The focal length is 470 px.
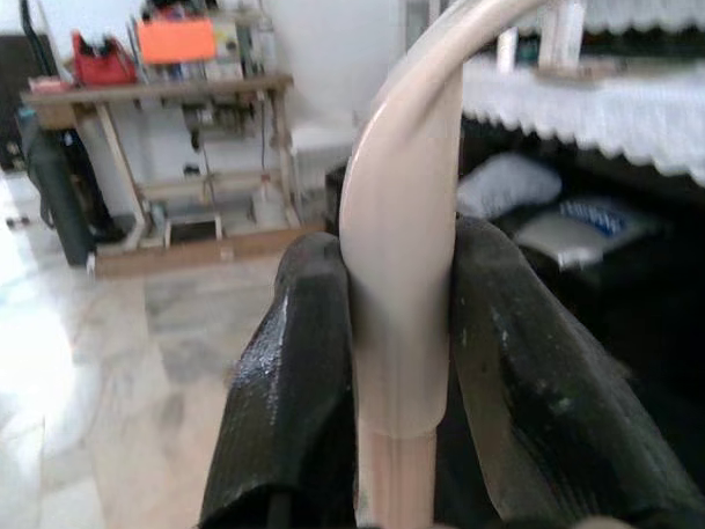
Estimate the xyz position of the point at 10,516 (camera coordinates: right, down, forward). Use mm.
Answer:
(-708, 523, 989)

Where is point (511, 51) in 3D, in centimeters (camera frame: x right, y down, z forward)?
(41.4, -55.6, 121.3)

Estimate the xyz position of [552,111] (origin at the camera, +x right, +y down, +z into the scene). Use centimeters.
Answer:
(41.0, -31.3, 95.1)

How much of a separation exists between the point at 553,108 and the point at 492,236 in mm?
996

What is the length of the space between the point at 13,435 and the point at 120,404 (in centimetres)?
24.9

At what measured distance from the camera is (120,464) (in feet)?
3.56

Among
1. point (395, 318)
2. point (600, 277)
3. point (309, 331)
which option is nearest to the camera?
point (309, 331)

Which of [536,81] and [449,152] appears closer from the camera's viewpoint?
[449,152]

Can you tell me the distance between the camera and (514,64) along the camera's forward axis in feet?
4.10

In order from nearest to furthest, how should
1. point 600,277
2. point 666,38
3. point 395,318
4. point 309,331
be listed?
point 309,331, point 395,318, point 600,277, point 666,38

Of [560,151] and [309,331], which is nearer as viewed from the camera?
[309,331]

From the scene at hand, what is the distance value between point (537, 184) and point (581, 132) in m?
0.23

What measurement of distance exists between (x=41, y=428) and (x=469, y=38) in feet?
4.82

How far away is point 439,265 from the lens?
0.263 feet

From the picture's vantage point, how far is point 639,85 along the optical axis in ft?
2.66

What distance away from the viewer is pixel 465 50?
0.210ft

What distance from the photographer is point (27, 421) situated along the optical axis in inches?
48.34

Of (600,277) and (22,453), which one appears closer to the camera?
(600,277)

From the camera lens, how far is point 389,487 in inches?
4.55

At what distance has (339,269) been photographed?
78 mm

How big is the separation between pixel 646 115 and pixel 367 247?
0.88 meters

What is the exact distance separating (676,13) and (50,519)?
1643mm

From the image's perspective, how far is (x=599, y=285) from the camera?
2.737ft
